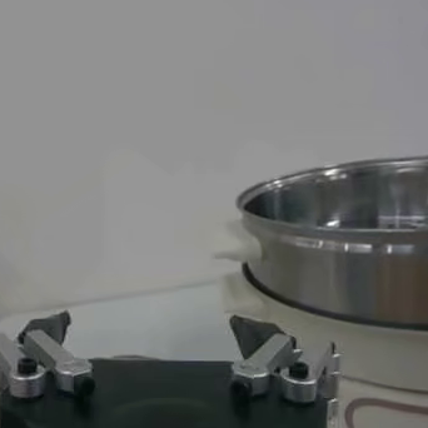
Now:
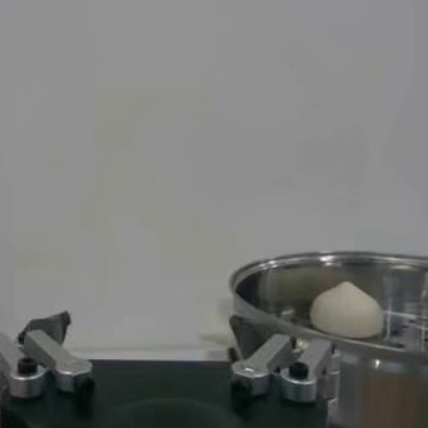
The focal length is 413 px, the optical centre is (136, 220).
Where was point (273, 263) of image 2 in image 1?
[278, 183]
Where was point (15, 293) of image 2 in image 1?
[27, 253]
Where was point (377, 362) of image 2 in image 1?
[389, 246]
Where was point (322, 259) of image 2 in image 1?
[326, 173]
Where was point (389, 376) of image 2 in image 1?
[401, 258]
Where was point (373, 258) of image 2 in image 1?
[378, 165]
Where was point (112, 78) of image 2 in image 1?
[92, 20]
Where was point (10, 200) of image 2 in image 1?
[8, 162]
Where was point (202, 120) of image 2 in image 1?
[189, 53]
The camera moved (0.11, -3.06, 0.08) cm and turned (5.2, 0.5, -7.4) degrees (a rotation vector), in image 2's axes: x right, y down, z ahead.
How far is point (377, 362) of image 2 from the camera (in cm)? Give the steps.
In image 1: (389, 246)
Lens distortion: small
Corrected for the turn = (389, 246) rotated by (-5.2, -0.5, 7.4) degrees = (380, 316)
Shift in y = 316 − 362 = -46 px
Pixels from centre = 316 − 220 = 96 px
Depth = (focal length × move down − pixels from centre × move ahead) / shift = (413 × (-3.06) − 96 × 0.08) / (-46) = (-1263.78 − 7.68) / (-46) = -1271.46 / (-46) = 27.6 cm
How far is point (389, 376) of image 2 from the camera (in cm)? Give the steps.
In image 1: (401, 258)
Lens distortion: small
Corrected for the turn = (401, 258) rotated by (-5.2, -0.5, 7.4) degrees = (391, 330)
Shift in y = 330 − 376 = -46 px
Pixels from centre = 330 − 220 = 110 px
Depth = (focal length × move down − pixels from centre × move ahead) / shift = (413 × (-3.06) − 110 × 0.08) / (-46) = (-1263.78 − 8.8) / (-46) = -1272.58 / (-46) = 27.7 cm
